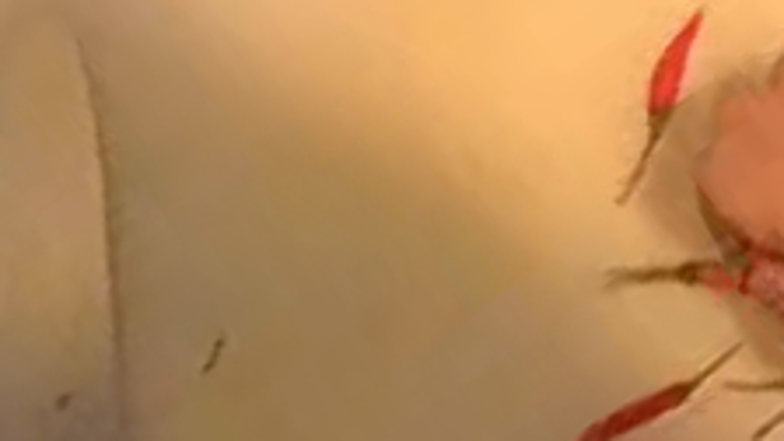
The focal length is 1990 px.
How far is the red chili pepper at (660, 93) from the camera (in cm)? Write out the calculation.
Endpoints: (688, 16), (633, 194)
True size ≈ 5.7 cm
Size in the image = √((688 - 633)² + (194 - 16)²) = 186 px
Depth = focal length × true size / size in the image = 1990 × 5.7 / 186 = 61.0 cm
